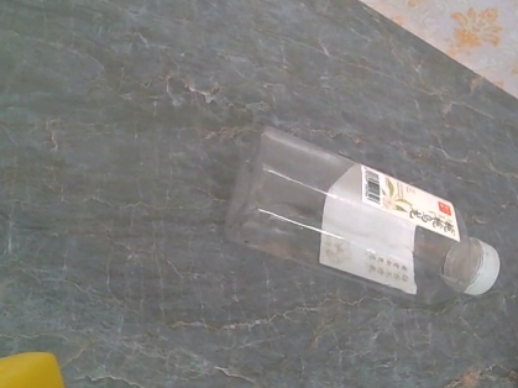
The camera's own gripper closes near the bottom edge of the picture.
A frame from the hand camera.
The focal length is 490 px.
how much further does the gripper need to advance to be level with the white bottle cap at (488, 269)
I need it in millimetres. approx. 217 mm
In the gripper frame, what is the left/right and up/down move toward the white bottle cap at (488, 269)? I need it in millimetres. right by 130 mm and down by 122 mm
